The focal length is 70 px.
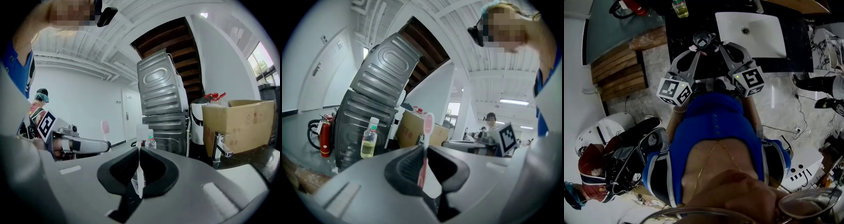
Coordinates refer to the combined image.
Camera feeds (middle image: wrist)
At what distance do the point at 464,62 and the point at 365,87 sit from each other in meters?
2.005

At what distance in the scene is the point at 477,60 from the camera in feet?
3.809

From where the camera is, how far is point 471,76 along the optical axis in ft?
5.112

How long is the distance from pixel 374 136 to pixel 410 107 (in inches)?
48.39

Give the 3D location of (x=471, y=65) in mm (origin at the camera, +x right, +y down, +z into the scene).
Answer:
(1367, -1297, 1390)

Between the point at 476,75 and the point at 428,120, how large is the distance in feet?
7.530

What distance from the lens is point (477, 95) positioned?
2.423m

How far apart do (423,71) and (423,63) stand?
0.742ft

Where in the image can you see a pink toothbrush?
(424, 162)

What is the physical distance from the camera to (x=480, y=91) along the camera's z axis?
2.141 meters

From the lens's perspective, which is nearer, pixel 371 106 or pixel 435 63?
pixel 371 106

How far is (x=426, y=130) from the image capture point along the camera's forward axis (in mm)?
105

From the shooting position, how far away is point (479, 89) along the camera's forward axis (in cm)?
202.6

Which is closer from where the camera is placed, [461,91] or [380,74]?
[380,74]

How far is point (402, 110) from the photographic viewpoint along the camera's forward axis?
1.350 m

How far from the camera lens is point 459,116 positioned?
69.88 inches

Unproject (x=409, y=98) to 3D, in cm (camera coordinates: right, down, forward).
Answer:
(-46.1, -49.3, 234.9)

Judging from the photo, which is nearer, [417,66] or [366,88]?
[366,88]
